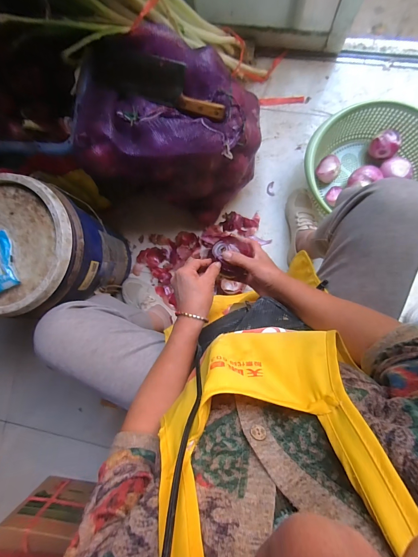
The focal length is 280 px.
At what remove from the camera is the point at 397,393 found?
0.871 feet

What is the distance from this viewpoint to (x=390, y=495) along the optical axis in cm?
16.4

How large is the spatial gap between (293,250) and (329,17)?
2.158 feet

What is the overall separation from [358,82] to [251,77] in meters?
0.338

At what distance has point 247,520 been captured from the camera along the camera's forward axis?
20.2 cm

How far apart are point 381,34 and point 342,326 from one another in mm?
1249

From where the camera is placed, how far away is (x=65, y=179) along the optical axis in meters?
0.767

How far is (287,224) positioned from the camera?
88.1cm

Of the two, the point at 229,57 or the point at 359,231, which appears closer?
the point at 359,231

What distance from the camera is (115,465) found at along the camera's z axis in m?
0.331

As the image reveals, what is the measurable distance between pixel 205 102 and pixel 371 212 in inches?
17.43

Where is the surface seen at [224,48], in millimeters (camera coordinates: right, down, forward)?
(49, -710, 861)

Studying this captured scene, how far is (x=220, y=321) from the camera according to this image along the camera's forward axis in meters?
0.513

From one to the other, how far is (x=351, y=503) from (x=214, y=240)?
81.1 cm

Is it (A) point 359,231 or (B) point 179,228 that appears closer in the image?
(A) point 359,231

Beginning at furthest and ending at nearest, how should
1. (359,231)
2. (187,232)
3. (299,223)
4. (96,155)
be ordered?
(187,232) > (299,223) > (96,155) > (359,231)

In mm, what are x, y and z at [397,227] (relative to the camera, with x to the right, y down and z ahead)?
(276, -75, 410)

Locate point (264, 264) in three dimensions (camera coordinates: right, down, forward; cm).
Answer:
(9.7, -2.4, 49.0)

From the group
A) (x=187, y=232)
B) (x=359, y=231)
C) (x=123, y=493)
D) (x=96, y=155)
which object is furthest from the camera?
(x=187, y=232)

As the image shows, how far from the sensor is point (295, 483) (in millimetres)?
216

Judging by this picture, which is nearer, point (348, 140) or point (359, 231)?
point (359, 231)

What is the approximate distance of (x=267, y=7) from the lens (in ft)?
2.699

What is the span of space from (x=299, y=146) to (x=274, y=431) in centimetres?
88.5
